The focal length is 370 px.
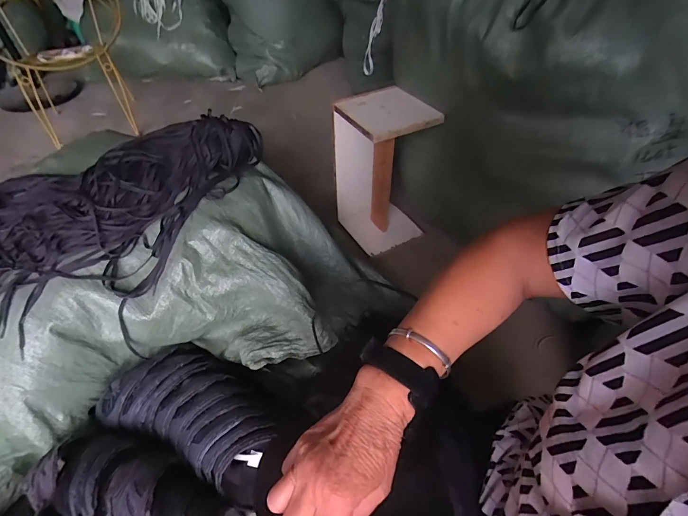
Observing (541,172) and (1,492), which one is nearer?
(1,492)

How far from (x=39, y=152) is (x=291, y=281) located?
1.680m

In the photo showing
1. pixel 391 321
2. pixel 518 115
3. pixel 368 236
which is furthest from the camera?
pixel 368 236

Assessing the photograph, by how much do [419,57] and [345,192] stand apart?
438 millimetres

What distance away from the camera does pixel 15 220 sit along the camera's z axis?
2.345ft

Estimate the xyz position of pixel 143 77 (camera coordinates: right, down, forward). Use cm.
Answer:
(-119.9, -107.8, 220.3)

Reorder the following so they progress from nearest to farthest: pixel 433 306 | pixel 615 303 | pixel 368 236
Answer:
pixel 615 303
pixel 433 306
pixel 368 236

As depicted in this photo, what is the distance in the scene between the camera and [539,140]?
79.6cm

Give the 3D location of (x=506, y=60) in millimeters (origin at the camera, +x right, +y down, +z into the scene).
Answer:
(329, -399, 746)

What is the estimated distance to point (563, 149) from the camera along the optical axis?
2.542 feet

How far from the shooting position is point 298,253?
0.930m

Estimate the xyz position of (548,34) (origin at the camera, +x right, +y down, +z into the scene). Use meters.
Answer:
(0.369, -0.402, 0.663)

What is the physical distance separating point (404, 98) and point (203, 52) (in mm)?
1679

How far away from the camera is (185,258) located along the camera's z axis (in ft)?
2.270

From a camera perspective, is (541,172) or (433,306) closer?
(433,306)

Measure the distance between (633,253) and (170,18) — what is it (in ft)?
8.263

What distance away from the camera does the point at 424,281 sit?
1.114 metres

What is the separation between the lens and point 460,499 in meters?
0.355

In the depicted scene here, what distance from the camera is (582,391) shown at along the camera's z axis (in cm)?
25.6

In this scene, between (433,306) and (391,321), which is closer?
(433,306)

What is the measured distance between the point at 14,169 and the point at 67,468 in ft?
4.876

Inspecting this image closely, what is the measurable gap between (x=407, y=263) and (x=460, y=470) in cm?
80.6

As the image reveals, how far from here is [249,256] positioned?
723mm
